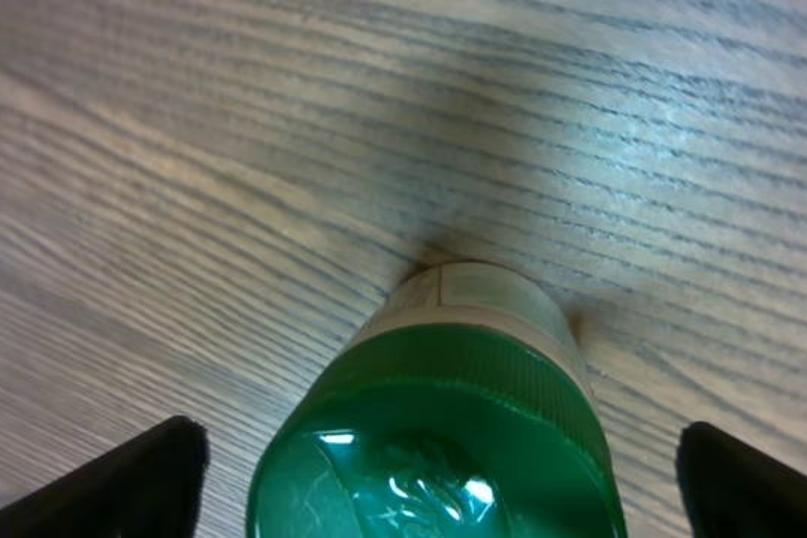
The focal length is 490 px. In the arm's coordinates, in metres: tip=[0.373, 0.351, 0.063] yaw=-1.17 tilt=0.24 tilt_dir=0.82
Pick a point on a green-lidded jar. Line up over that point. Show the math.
Green-lidded jar: at (441, 438)
Going straight down, the gripper lands at: (450, 444)
Offset right in the picture ≈ 0.001 m
Offset up in the picture ≈ 0.013 m
Picture right, in the arm's axes = (cos(yaw), sin(yaw)) = (cos(-1.17), sin(-1.17)) = (0.390, -0.921)
Picture up, in the arm's axes = (-sin(yaw), cos(yaw)) = (0.921, 0.390)
Move = offset right * picture right + offset up * picture up = 0.001 * (0.390, -0.921) + 0.013 * (0.921, 0.390) = (0.012, 0.004) m
New position = tip + move = (0.373, 0.351) + (0.012, 0.004) = (0.385, 0.355) m
Distance to move = sqrt(0.012^2 + 0.004^2) = 0.013 m
Already lined up (within 0.02 m)? 0.013 < 0.02, so yes
